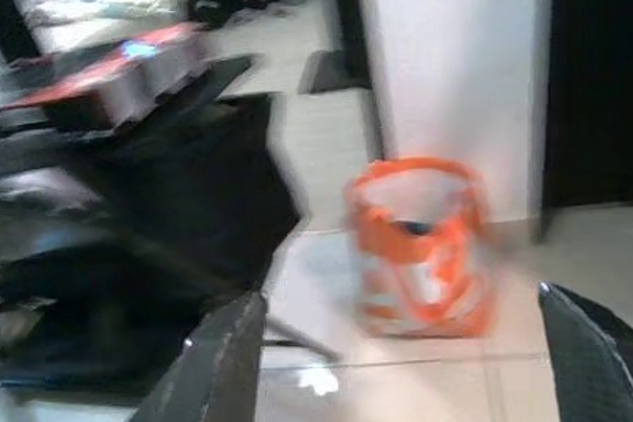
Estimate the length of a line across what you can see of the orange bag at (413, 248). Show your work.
Real size: about 25.6 cm
Opposite edges: (357, 253), (480, 243)
Apparent size = sqrt((480 - 357)^2 + (253 - 243)^2) = 123 px
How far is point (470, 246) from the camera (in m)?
1.12
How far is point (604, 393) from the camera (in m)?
0.08
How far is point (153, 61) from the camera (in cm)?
83.7
